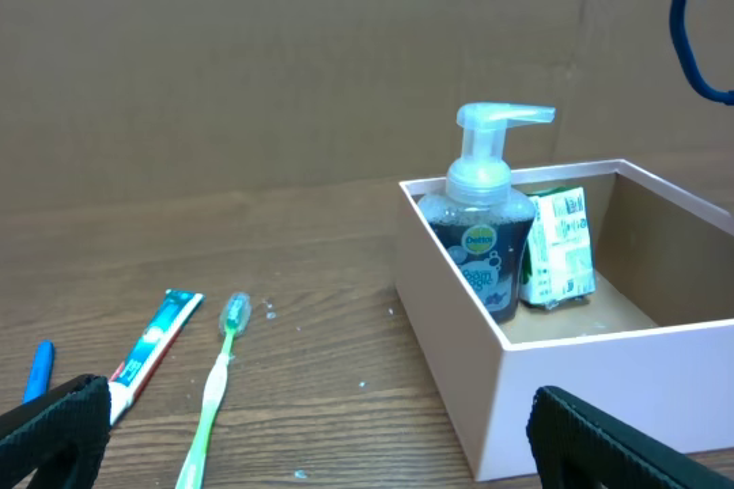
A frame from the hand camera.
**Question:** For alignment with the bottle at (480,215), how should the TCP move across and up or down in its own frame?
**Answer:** 11.1 cm to the right, 4.1 cm down.

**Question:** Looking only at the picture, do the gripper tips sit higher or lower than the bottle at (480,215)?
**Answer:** Lower.

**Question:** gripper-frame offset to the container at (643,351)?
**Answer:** 14.5 cm to the right, 5.5 cm down, 8.3 cm forward.

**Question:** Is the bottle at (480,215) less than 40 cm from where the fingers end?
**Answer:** Yes.

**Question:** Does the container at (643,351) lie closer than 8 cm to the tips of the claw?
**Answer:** No.

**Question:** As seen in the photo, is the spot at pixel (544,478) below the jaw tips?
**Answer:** Yes.

